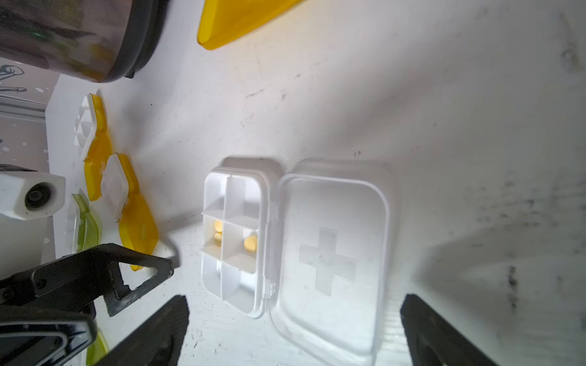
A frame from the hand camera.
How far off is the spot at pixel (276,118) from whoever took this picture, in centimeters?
Somewhere near 15.2 cm.

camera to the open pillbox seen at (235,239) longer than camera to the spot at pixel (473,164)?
yes

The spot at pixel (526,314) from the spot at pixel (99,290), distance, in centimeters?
Close to 32.0 cm.

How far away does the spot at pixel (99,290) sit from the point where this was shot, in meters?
Depth: 0.220 m.

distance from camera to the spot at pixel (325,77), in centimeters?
Estimated at 13.1 cm.

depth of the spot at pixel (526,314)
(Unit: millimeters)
It's 86 mm away.

